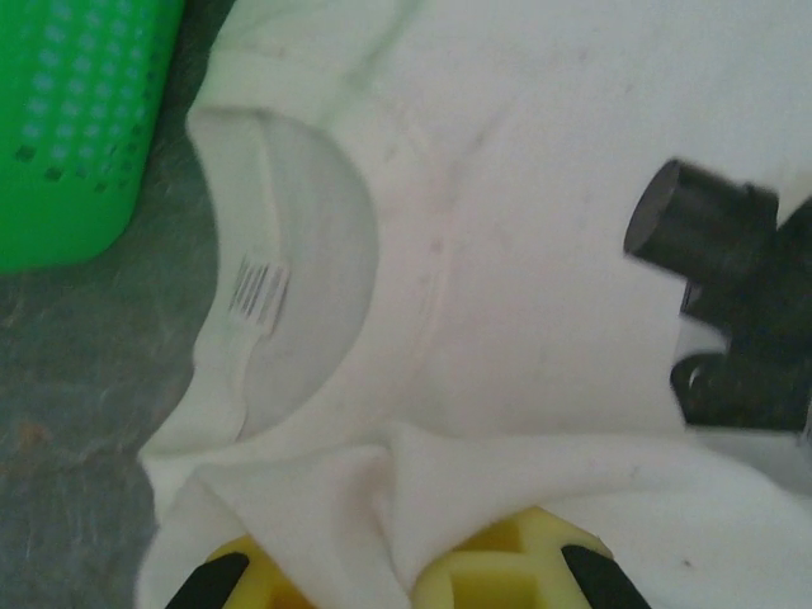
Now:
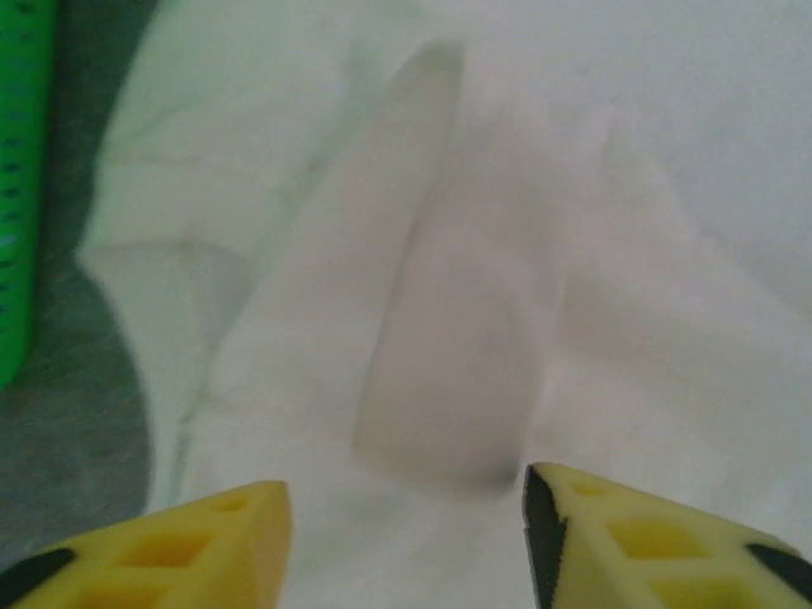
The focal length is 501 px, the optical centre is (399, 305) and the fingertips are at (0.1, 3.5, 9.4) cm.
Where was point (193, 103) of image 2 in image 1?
[286, 9]
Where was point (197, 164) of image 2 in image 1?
[284, 52]
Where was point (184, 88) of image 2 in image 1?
[280, 2]
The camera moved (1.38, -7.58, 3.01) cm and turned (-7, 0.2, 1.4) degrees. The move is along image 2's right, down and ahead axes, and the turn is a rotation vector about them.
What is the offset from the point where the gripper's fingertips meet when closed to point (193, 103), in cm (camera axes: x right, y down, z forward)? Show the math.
Same point in image 1: (286, 9)
Lens distortion: small
Without the rotation = (286, 9) rotated by (7, -0.2, -1.4) degrees = (266, -78)
Parallax in y = -78 - 103 = -181 px
Pixels from centre = -78 - 305 = -383 px
Depth = (focal length × move down - pixels from centre × move ahead) / parallax = (501 × (-7.58) - (-383) × 3.01) / (-181) = (-3797.58 - (-1152.83)) / (-181) = -2644.75 / (-181) = 14.6 cm
Right of the camera = (x - centre x) × depth / focal length = (193 - 399) × 14.6 / 501 = -6.0 cm
Down from the camera = (y - centre y) × depth / focal length = (103 - 305) × 14.6 / 501 = -5.9 cm
From the fingertips = (right, down, depth) - fingertips = (-6.0, -5.9, 14.6) - (0.1, 3.5, 9.4) = (-6.1, -9.4, 5.2) cm
Between the fingers? no
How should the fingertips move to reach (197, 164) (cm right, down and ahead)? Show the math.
Same point in image 1: (284, 52)
Lens distortion: small
Without the rotation = (284, 52) rotated by (7, -0.2, -1.4) degrees = (266, -27)
Parallax in y = -27 - 164 = -191 px
Pixels from centre = -27 - 305 = -332 px
Depth = (focal length × move down - pixels from centre × move ahead) / parallax = (501 × (-7.58) - (-332) × 3.01) / (-191) = (-3797.58 - (-999.32)) / (-191) = -2798.26 / (-191) = 14.7 cm
Right of the camera = (x - centre x) × depth / focal length = (197 - 399) × 14.7 / 501 = -5.9 cm
Down from the camera = (y - centre y) × depth / focal length = (164 - 305) × 14.7 / 501 = -4.1 cm
From the fingertips = (right, down, depth) - fingertips = (-5.9, -4.1, 14.7) - (0.1, 3.5, 9.4) = (-6.0, -7.6, 5.3) cm
Between the fingers? no
